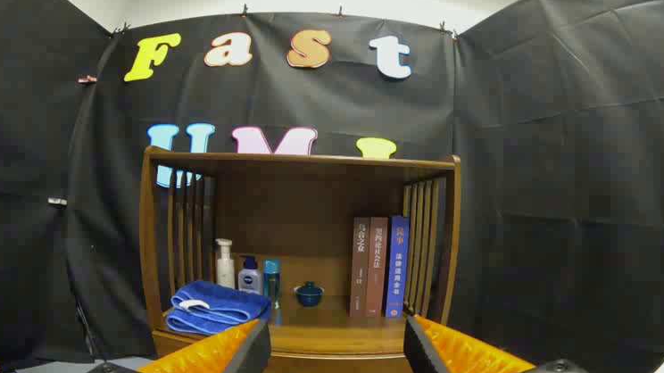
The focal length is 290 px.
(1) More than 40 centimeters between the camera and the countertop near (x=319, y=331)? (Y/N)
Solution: Y.
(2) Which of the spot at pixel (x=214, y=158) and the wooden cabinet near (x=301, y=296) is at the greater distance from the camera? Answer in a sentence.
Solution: I think the wooden cabinet near (x=301, y=296).
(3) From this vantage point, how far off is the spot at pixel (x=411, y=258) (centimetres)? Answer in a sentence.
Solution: The spot at pixel (x=411, y=258) sits about 63 centimeters away.
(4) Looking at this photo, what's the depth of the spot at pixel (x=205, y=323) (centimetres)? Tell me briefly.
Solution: Roughly 44 centimeters.
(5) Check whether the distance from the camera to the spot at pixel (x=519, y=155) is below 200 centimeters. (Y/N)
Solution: Y.
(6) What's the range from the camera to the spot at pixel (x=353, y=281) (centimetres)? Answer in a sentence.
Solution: I'd estimate 61 centimeters.
